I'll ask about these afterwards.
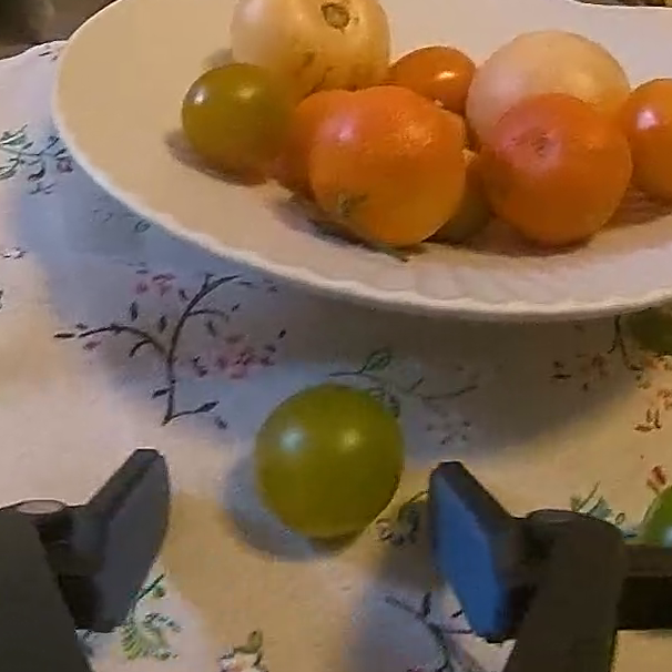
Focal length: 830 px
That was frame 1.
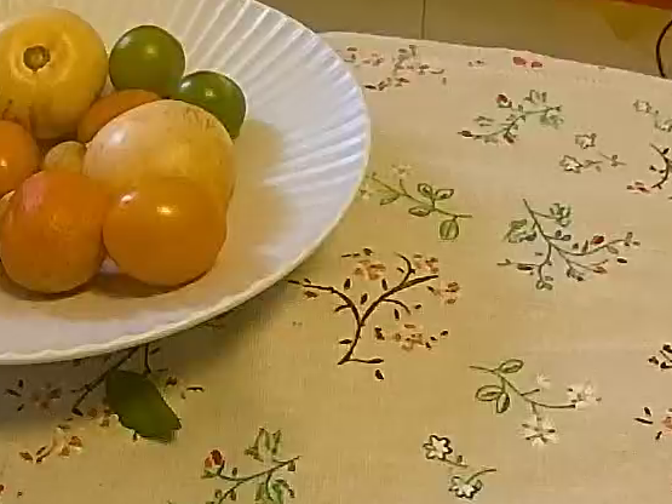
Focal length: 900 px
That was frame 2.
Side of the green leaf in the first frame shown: right.
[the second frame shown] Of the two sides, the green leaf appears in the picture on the left.
